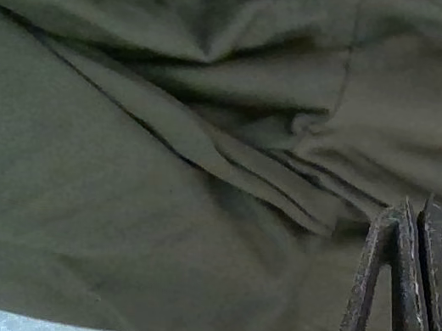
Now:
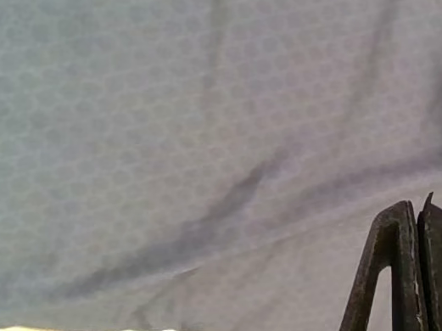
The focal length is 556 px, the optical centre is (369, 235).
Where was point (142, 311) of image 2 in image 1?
out of view
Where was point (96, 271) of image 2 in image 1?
out of view
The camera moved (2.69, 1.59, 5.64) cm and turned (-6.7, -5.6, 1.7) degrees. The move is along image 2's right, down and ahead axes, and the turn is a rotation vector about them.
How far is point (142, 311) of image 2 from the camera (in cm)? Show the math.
Match in image 1: out of view, so can't triangulate
Depth by eye ≈ 28.0 cm
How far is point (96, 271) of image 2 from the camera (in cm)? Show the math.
Match in image 1: out of view, so can't triangulate
Depth by eye ≈ 23.9 cm
